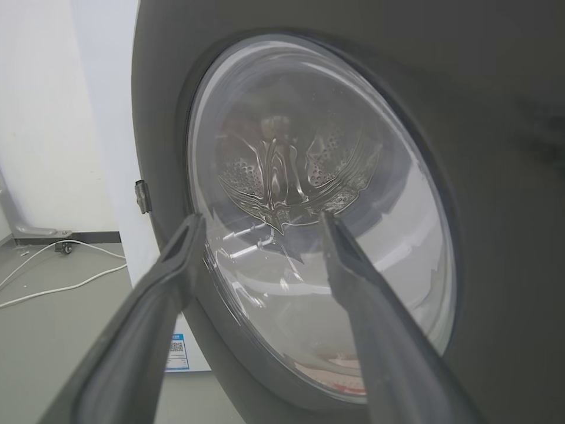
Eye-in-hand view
Query: With the point at <31, 348> as zero, what's the depth of the point at <70, 261> (cm)? Just the number.
Result: 31.5
Query: The point at <96, 244> closer than 50 centimeters to the lens?
Result: no
Query: Depth estimate for the point at <2, 206>, please. Answer in cm. Just the number.
Result: 97.3
Query: Could you estimate how far the point at <80, 174> is from the camera (cm)? Just the number.
Result: 97.3
Query: The point at <31, 348> is how far from the point at <39, 408> (cm)? Just the number.
Result: 20.1
Query: Is the point at <69, 140> more than 200 centimeters from where the picture was taken?
Result: no
Query: Quick check: how far is the point at <2, 206> from the point at <80, 174> (cm)? Just the number.
Result: 32.4
Query: Work out how far the point at <39, 408> is from the camera's viewpoint. Answer in cm. Just the number.
Result: 55.0
